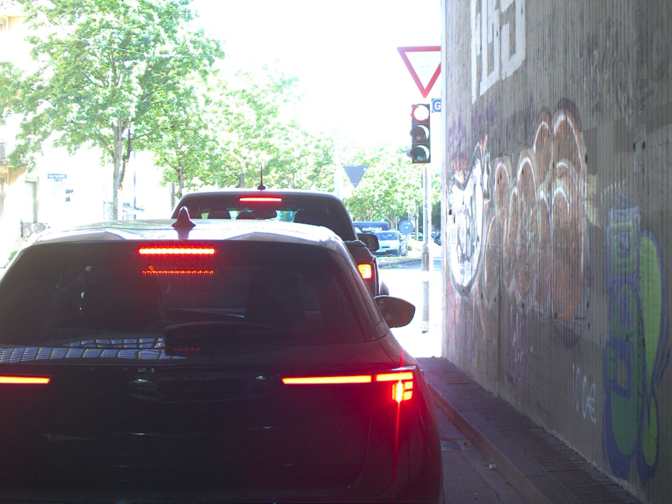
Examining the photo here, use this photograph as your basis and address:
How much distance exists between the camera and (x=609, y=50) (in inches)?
329

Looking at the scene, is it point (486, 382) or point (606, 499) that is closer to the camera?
point (606, 499)

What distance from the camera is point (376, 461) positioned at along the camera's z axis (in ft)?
14.4

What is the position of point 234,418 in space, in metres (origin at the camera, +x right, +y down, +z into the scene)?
(-0.30, 0.49, 4.29)

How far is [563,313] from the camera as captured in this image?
32.0ft

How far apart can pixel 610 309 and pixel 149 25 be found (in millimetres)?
48332

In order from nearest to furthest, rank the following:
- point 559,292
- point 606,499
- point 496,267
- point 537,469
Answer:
1. point 606,499
2. point 537,469
3. point 559,292
4. point 496,267

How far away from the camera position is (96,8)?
54.0 meters

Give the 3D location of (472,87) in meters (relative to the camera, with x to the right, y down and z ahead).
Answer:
(1.36, -1.63, 14.37)

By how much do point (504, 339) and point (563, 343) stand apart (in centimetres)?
258

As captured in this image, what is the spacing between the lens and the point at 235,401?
14.0 ft

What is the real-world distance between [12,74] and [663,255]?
2006 inches

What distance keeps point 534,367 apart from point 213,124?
50.1 metres

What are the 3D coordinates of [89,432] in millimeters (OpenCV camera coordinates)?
(-740, 538, 4313)

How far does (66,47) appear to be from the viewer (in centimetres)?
6031

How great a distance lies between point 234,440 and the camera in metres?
4.27

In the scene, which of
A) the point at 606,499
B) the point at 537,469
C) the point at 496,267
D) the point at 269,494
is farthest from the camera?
the point at 496,267

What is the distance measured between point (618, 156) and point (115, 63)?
4991cm

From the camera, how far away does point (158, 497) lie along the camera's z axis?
420cm

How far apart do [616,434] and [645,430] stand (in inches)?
31.7

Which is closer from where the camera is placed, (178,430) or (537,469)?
(178,430)

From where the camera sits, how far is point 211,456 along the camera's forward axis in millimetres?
4294

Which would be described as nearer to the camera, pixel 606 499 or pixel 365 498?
pixel 365 498
